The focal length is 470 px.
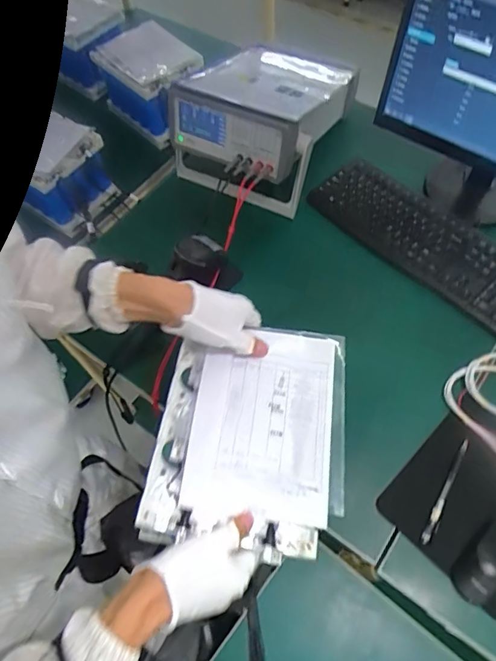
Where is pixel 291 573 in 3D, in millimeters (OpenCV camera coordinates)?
(62, 345, 667)

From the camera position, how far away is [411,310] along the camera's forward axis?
0.798 m

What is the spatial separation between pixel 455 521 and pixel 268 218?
615mm

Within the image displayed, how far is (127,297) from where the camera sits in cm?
49.8

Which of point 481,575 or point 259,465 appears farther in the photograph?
point 481,575

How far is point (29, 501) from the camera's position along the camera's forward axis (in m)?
0.373

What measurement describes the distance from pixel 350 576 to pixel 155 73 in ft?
3.663

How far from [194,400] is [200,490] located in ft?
0.315

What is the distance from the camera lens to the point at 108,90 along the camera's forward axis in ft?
4.100

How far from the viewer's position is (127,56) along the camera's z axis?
1150mm

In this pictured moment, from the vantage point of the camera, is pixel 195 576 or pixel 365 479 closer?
pixel 195 576

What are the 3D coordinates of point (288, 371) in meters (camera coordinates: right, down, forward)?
(0.046, 0.047, 0.540)

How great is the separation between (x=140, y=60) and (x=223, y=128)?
0.491 m

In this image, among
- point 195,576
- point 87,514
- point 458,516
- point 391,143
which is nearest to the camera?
point 195,576

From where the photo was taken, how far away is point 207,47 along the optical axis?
4.620ft

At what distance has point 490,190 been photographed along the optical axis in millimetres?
845

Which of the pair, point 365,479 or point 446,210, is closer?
point 365,479

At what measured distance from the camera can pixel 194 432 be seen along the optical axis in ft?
1.631

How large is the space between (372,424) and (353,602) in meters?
0.250

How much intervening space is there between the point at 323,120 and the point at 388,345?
0.596 m

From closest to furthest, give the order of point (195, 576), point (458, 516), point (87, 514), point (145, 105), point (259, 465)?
1. point (195, 576)
2. point (259, 465)
3. point (87, 514)
4. point (458, 516)
5. point (145, 105)

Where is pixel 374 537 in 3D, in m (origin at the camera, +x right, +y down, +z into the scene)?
(0.171, 0.280, 0.634)

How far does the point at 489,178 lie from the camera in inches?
33.39
